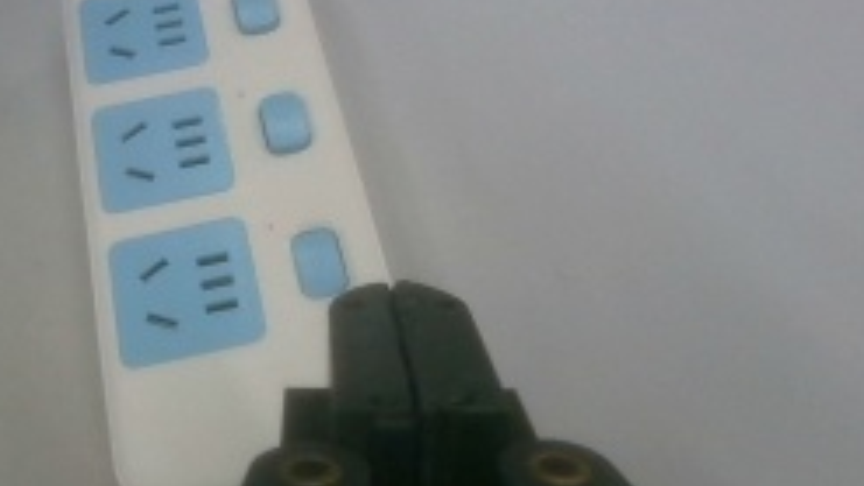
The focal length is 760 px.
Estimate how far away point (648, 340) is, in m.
0.20
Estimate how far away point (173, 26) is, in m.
0.22
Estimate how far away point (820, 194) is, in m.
0.22
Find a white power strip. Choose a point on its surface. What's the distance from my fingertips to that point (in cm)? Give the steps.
Where the fingertips would meet: pixel (384, 337), depth: about 11.2 cm
White power strip: pixel (225, 197), depth: about 19.2 cm
Forward = object depth - fingertip depth = 19.2 - 11.2 = 8.0 cm
Right of the fingertips: about -3.4 cm
Down from the fingertips: about -3.1 cm
Total distance = sqrt(forward^2 + right^2 + down^2) = sqrt(8.0^2 + (-3.4)^2 + (-3.1)^2) = 9.2 cm
